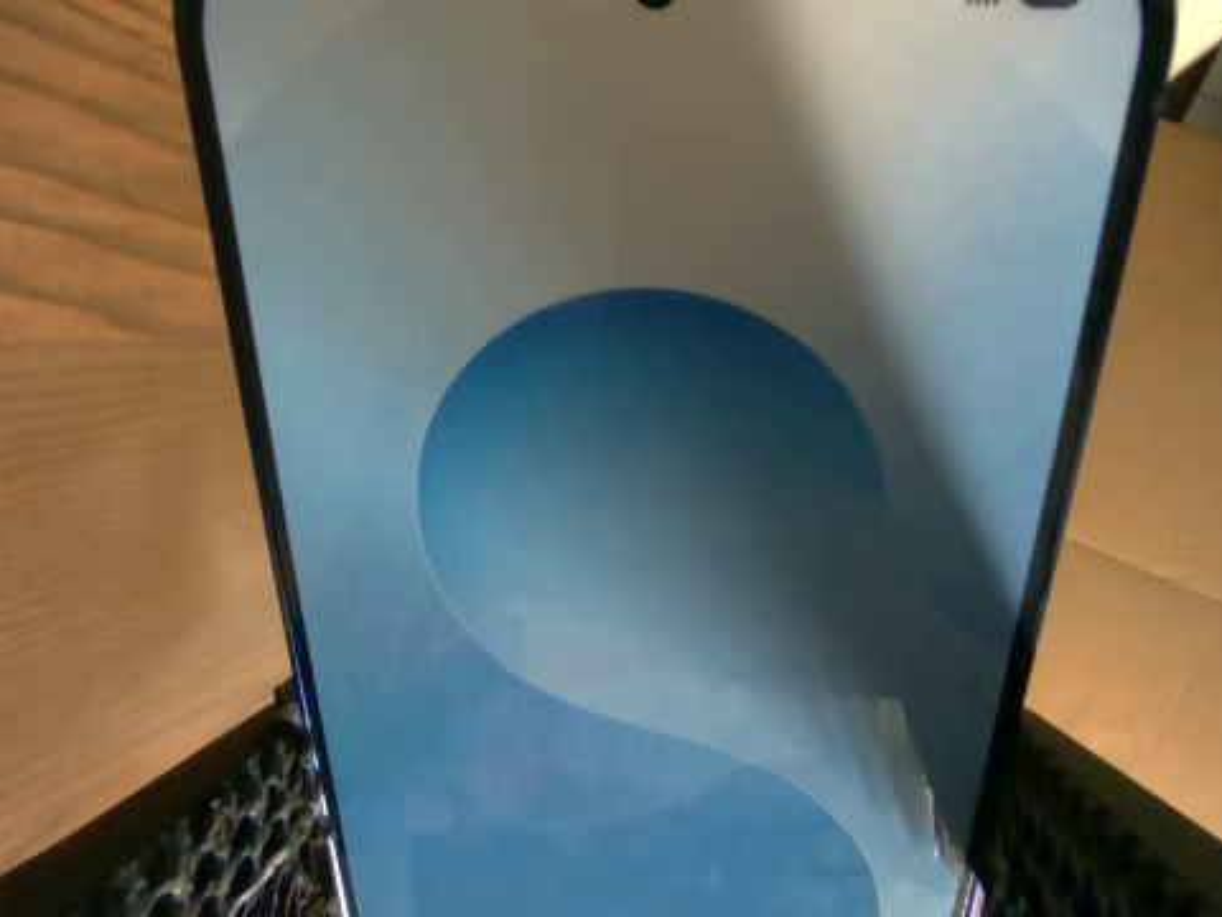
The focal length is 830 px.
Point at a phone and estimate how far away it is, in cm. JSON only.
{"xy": [675, 253], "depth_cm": 6.9}
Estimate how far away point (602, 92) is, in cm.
6.4
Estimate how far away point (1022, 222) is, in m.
0.066
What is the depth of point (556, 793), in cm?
8.8
